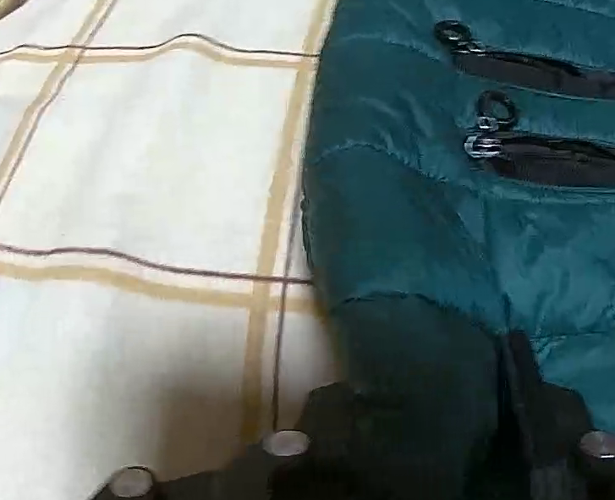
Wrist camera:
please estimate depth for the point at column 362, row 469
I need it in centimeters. 7.7 cm
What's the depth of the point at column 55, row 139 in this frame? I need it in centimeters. 17.2 cm
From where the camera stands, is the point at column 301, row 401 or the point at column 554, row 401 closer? the point at column 554, row 401
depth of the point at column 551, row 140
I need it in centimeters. 13.9 cm
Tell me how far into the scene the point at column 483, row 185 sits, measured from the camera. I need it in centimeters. 13.2 cm
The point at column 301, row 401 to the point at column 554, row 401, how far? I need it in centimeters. 6.4 cm
